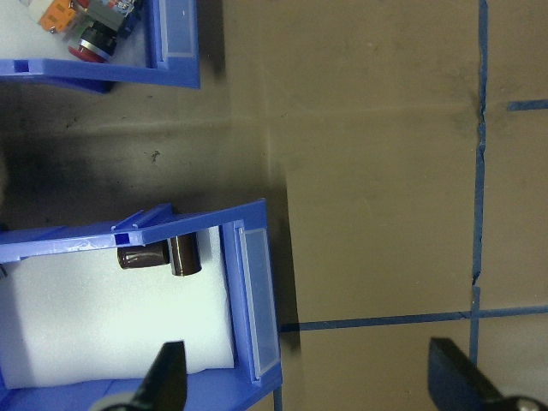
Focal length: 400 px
[request] Guess how far the spot at pixel x=323, y=177 is from the lens. Give it in mm.
[reply] Approx. 436 millimeters.
[request] how far away is the spot at pixel x=471, y=80 from the camera in this shot
Give it in mm.
[reply] Approx. 422 millimeters.
[request] Any idea how far the spot near x=171, y=51 is from the spot at pixel x=348, y=158, in mm?
[reply] Approx. 208 millimeters.
[request] Depth estimate for the spot near x=171, y=51, please. Give it in mm.
[reply] Approx. 351 millimeters.
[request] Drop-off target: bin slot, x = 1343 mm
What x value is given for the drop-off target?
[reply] 1343 mm
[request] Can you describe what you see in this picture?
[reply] Your dark gripper fingers are above a brown surface marked with blue tape, with two blue bins on the left, one holding a couple of dark brown cylindrical pieces on a white liner and the other holding some push-button-like parts.
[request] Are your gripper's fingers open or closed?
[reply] Open
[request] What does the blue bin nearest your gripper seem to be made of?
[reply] It seems to be made of plastic.
